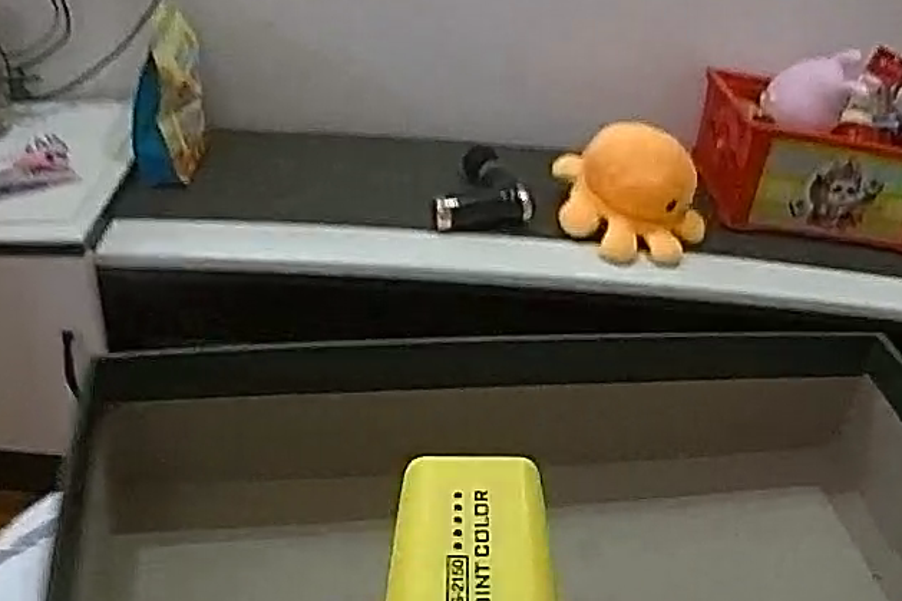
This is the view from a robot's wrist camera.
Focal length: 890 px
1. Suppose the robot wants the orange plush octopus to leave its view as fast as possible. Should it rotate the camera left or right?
Left.
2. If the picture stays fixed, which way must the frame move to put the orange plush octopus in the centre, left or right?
Right.
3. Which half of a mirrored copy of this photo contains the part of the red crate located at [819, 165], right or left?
Left.
